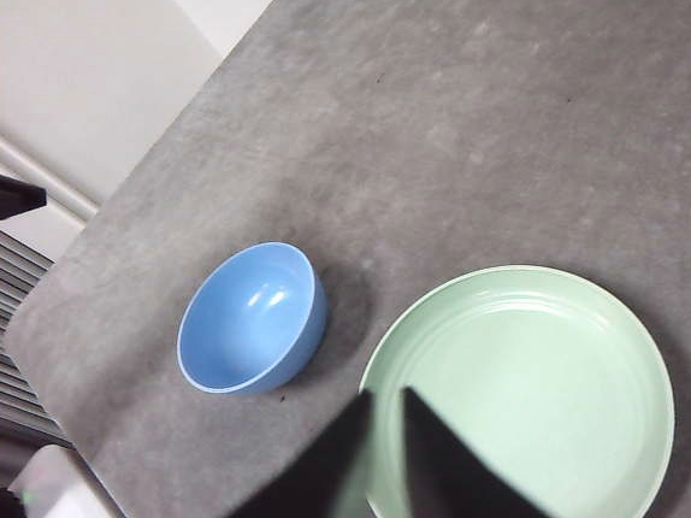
Input: Q: how far are the fingertips from the bowl at (x=249, y=318) in inches? A rough figure will do.
Output: 16 inches
